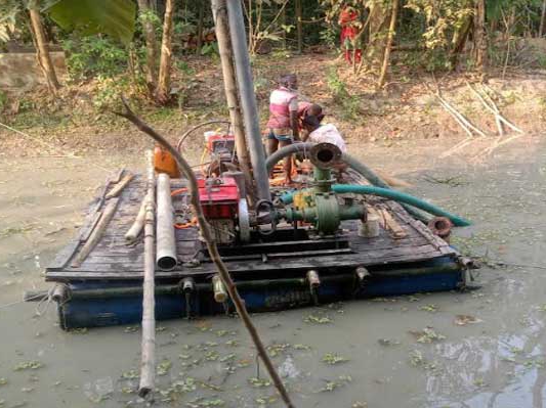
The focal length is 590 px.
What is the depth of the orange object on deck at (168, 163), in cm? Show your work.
Endpoints: (159, 145), (170, 177)
Real span ~ 37.0 cm
Span in the image = sqrt((170 - 159)**2 + (177 - 145)**2) = 34 px
Depth = focal length * real span / span in the image = 590 * 37.0 / 34 = 642.1 cm
